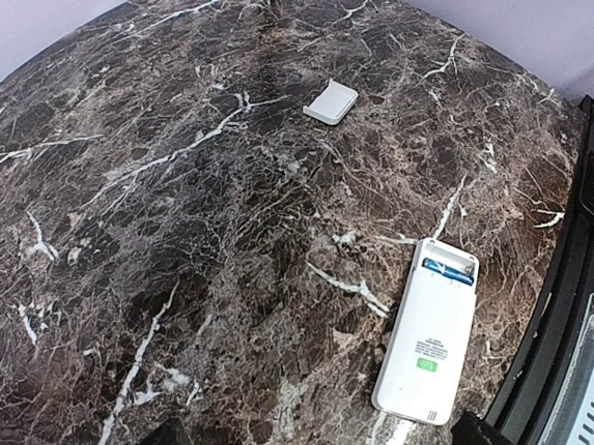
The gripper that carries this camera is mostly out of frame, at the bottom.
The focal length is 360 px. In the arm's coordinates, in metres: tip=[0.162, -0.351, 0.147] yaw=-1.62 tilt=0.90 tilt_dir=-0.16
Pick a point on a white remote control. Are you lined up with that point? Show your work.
White remote control: pixel (422, 366)
Spot straight below the gripper: (294, 426)
Gap right in the picture: about 0.084 m
Gap up in the picture: about 0.036 m
Picture right, in the arm's axes = (cos(yaw), sin(yaw)) = (cos(-1.62), sin(-1.62)) = (-0.049, -0.999)
Picture up, in the arm's axes = (-sin(yaw), cos(yaw)) = (0.999, -0.049)
Move = gap right * picture right + gap up * picture up = 0.084 * (-0.049, -0.999) + 0.036 * (0.999, -0.049) = (0.032, -0.086) m
Goal = tip + move = (0.162, -0.351) + (0.032, -0.086) = (0.194, -0.437) m
Length of the move = sqrt(0.032^2 + (-0.086)^2) = 0.092 m
Lined up (within 0.02 m)? 0.092 >= 0.02, so no
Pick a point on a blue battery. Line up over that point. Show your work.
Blue battery: pixel (439, 268)
Spot straight below the gripper: (294, 426)
Gap right in the picture: about 0.108 m
Gap up in the picture: about 0.109 m
Picture right, in the arm's axes = (cos(yaw), sin(yaw)) = (cos(-1.62), sin(-1.62)) = (-0.049, -0.999)
Picture up, in the arm's axes = (-sin(yaw), cos(yaw)) = (0.999, -0.049)
Move = gap right * picture right + gap up * picture up = 0.108 * (-0.049, -0.999) + 0.109 * (0.999, -0.049) = (0.104, -0.113) m
Goal = tip + move = (0.162, -0.351) + (0.104, -0.113) = (0.266, -0.464) m
Length of the move = sqrt(0.104^2 + (-0.113)^2) = 0.154 m
Already lined up (within 0.02 m)? 0.154 >= 0.02, so no
